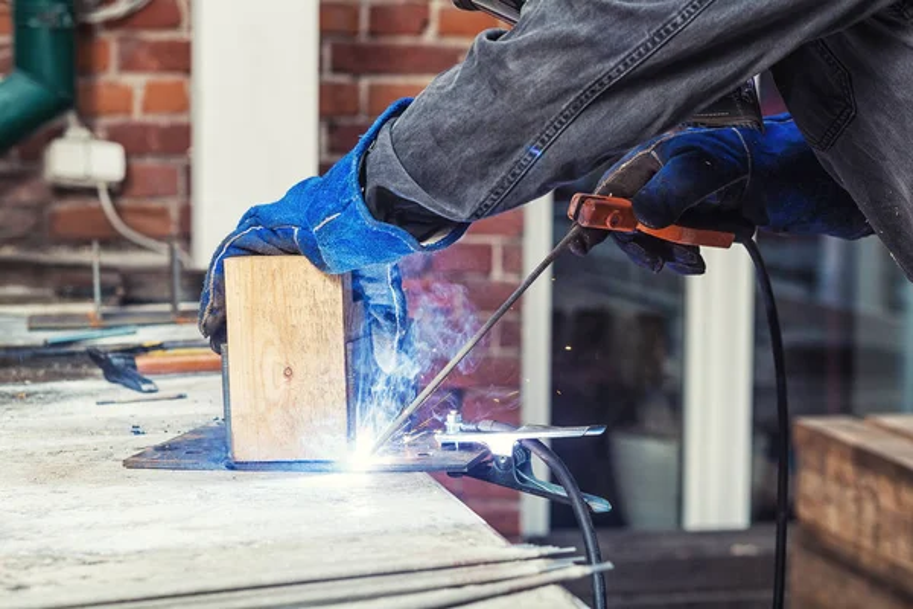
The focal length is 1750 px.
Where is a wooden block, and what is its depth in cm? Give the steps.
Pixel: (286, 360)
Edge pixels: (279, 256), (292, 460)
Size in the image = sqrt((292 - 279)^2 + (460 - 256)^2) = 204 px
True size ≈ 20.1 cm
Distance from the camera = focal length * true size / size in the image = 1750 * 20.1 / 204 = 172.4 cm
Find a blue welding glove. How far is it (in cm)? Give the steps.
Pixel: (725, 191)
Edge pixels: (600, 194), (834, 181)
Size in the image = sqrt((834 - 600)^2 + (194 - 181)^2) = 234 px
True size ≈ 25.7 cm
Distance from the camera = focal length * true size / size in the image = 1750 * 25.7 / 234 = 192.2 cm
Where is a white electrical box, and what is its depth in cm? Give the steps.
Pixel: (84, 160)
Edge pixels: (44, 157), (125, 163)
Size in the image = sqrt((125 - 44)^2 + (163 - 157)^2) = 81 px
True size ≈ 12.5 cm
Distance from the camera = focal length * true size / size in the image = 1750 * 12.5 / 81 = 270.1 cm
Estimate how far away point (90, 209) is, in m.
2.753
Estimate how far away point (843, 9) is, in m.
1.484
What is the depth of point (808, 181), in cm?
194.0
